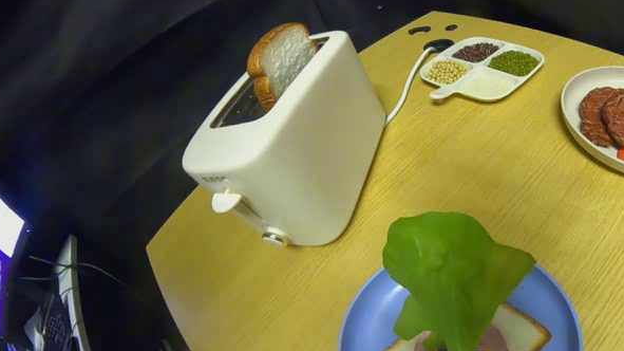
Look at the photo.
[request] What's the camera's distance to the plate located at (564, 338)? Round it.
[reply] It's 18 centimeters away.
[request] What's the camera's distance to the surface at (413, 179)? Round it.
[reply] It's 38 centimeters away.
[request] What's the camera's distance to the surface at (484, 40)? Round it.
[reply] It's 50 centimeters away.
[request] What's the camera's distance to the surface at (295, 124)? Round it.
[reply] It's 29 centimeters away.
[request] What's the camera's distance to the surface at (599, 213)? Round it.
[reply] It's 24 centimeters away.
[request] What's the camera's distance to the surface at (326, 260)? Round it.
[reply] It's 36 centimeters away.
